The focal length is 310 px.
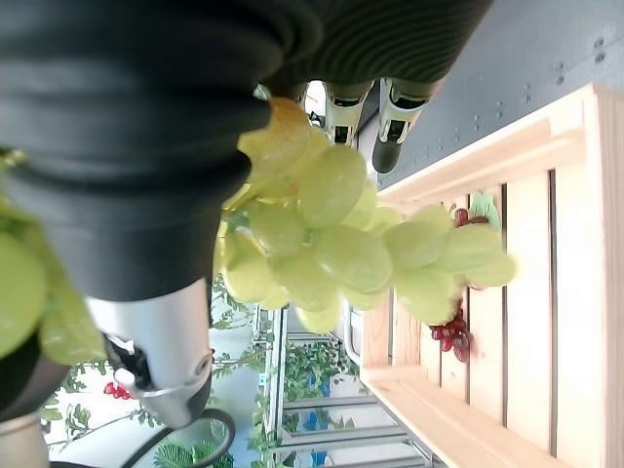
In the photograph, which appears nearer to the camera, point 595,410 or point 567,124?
point 595,410

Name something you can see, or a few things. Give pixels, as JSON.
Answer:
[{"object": "grapes", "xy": [332, 234]}]

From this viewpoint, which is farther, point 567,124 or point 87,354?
point 567,124

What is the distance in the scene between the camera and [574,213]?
0.36 metres

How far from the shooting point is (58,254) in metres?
0.06

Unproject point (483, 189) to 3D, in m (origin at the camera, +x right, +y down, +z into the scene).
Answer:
(0.300, -0.097, 0.499)

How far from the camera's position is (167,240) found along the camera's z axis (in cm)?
6.0

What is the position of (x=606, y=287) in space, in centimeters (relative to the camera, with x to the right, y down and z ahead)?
(20.9, 2.5, 20.6)

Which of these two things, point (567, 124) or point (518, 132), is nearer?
point (567, 124)

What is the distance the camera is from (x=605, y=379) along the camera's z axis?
201 mm

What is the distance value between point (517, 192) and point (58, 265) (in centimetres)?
52.0

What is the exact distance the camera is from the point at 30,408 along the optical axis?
11.9cm

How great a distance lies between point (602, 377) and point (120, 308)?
286 mm

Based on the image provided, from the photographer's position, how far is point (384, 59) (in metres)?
0.08

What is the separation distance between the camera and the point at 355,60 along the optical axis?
81 millimetres

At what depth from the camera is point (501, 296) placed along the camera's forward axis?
45.0 cm

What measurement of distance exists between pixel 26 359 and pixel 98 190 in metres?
0.10

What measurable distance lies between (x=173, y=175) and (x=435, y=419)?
20.30 inches
